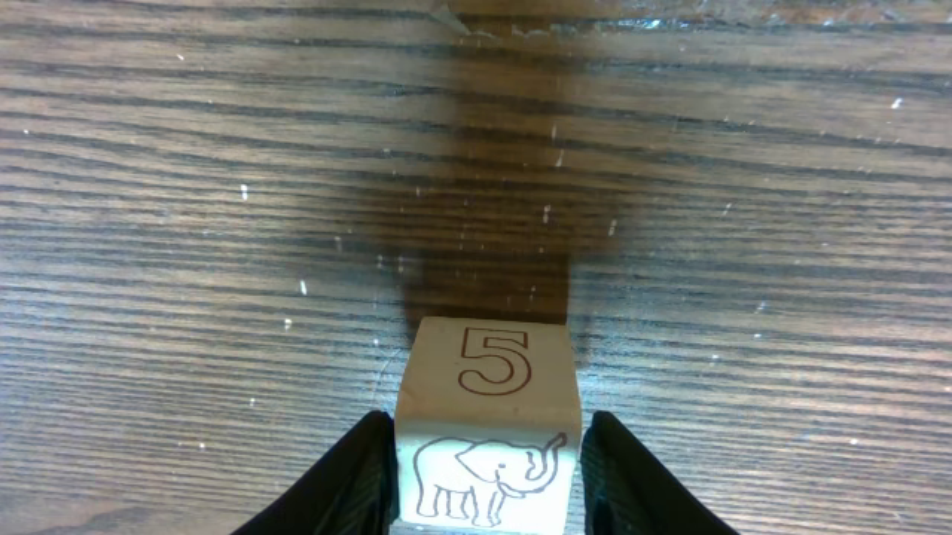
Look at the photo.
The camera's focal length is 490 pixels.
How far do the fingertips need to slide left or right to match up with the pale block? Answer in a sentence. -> The sideways correction needed to align the end effector with the pale block is 0.3 centimeters right.
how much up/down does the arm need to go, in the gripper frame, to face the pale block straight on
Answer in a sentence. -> The up/down move of the end effector in its own frame that lines it up with the pale block is 1.6 centimeters up.
